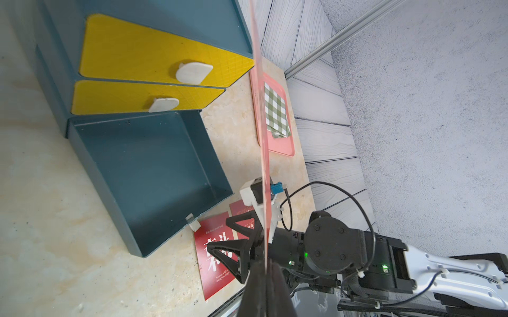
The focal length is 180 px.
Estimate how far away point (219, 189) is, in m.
0.391
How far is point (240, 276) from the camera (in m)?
0.267
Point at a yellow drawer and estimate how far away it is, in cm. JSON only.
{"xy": [129, 51], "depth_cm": 14.4}
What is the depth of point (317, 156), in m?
0.830
